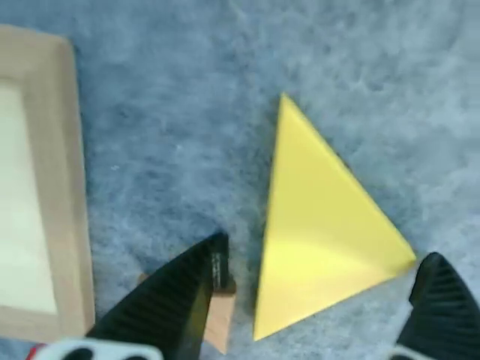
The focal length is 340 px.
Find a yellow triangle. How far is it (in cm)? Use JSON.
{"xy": [315, 225], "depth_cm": 10.0}
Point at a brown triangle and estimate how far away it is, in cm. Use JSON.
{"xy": [222, 318], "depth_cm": 12.4}
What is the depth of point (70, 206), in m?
0.097
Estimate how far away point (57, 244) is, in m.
0.105
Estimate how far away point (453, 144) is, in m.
0.092
